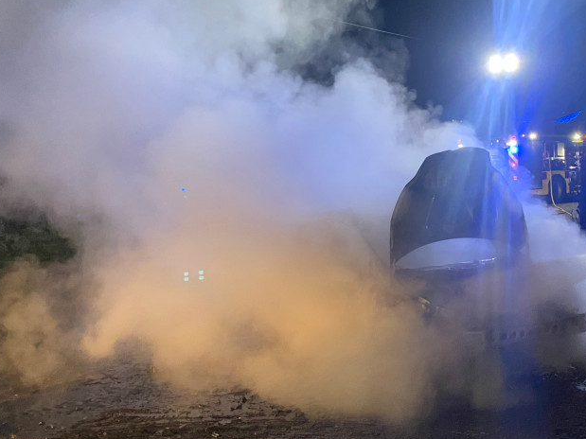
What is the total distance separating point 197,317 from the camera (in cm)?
634

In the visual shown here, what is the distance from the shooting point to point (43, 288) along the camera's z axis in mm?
8296

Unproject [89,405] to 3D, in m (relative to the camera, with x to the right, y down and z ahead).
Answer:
(-1.67, 1.52, 4.94)

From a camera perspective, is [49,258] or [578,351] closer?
[578,351]

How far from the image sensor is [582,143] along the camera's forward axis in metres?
12.8

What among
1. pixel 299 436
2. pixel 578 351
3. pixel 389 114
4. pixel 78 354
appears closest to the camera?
pixel 299 436

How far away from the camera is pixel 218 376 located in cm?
534

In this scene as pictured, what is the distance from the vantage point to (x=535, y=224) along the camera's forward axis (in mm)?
6558

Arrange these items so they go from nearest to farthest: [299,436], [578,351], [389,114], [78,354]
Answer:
[299,436]
[578,351]
[78,354]
[389,114]

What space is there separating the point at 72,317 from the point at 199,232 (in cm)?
175

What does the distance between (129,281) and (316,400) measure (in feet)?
11.0

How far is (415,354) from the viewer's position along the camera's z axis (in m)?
4.99

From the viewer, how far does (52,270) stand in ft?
32.6

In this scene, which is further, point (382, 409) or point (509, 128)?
point (509, 128)

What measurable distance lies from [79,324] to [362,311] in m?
3.39

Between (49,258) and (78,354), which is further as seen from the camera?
(49,258)

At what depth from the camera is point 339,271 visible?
6020mm

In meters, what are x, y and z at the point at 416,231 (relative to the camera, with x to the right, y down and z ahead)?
(1.22, 0.11, 5.46)

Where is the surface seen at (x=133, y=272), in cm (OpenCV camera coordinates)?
(-194, 64, 714)

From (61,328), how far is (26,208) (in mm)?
1804

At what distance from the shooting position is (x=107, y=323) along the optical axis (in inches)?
265

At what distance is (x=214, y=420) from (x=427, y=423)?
5.29ft

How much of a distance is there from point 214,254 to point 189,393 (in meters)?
2.39
